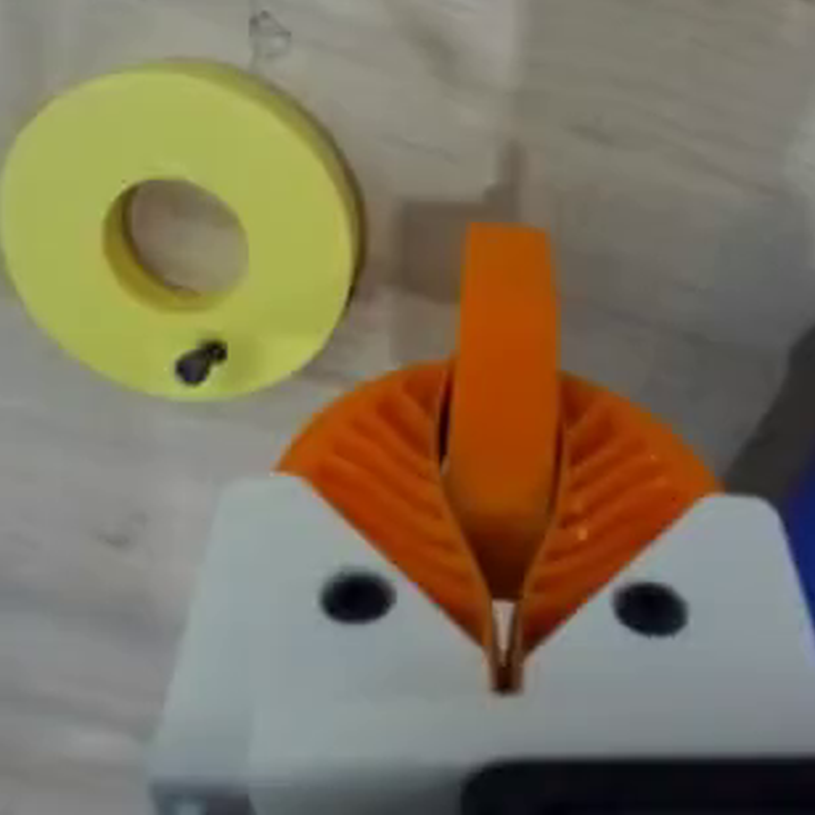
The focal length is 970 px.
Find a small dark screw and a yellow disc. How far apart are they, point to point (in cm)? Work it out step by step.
Small dark screw: pixel (205, 355), depth ≈ 24.9 cm
Yellow disc: pixel (175, 117), depth ≈ 22.9 cm
Gap across the image ≈ 5.7 cm
Depth gap = 24.9 - 22.9 = 2.0 cm
Total distance = √(gap across the image² + depth gap²) = √(5.7² + 2.0²) = 6.0 cm
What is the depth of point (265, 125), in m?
0.229
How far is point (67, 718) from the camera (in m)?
0.341
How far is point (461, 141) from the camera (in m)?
0.247
